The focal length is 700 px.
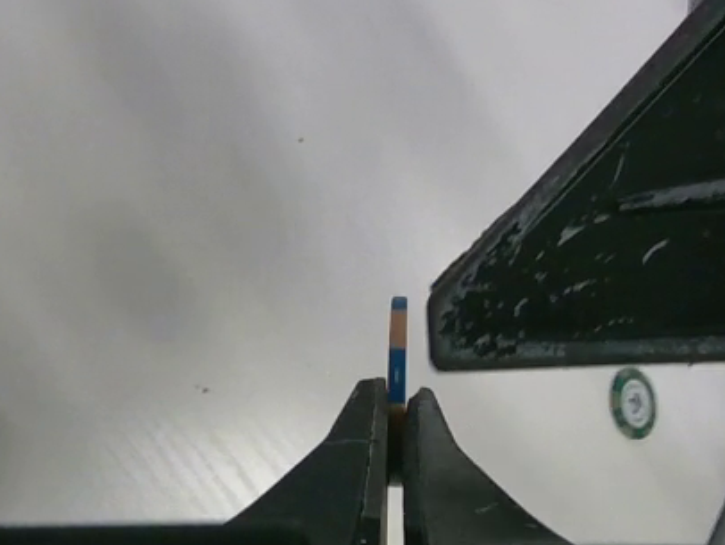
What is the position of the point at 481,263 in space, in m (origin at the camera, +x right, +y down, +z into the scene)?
(0.018, -0.001, 0.107)

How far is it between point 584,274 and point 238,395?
171 millimetres

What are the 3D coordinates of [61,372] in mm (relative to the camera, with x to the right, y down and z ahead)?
(-93, 31, 217)

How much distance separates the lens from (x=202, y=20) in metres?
0.27

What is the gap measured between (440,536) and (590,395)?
0.32 metres

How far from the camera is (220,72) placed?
274 millimetres

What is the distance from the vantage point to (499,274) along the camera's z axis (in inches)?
4.17

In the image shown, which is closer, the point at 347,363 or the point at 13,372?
the point at 13,372

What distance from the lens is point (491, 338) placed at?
0.11 meters

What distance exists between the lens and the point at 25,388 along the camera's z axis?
0.691 feet

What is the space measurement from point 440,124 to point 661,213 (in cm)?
24.6

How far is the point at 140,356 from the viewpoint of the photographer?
0.23m

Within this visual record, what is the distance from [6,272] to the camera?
8.46 inches

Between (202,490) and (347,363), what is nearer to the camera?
(202,490)

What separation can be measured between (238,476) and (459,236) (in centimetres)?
15.3

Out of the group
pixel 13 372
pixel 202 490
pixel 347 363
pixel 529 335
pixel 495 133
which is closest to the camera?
pixel 529 335

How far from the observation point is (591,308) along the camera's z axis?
102mm

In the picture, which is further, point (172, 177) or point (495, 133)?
point (495, 133)

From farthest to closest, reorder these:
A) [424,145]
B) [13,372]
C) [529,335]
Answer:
[424,145] > [13,372] > [529,335]

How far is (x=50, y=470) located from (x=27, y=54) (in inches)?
5.23

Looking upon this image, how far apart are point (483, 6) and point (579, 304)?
1.021ft

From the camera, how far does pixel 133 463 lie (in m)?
0.22

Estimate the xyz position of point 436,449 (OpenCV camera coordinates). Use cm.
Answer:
(1.1, 2.6, 10.3)
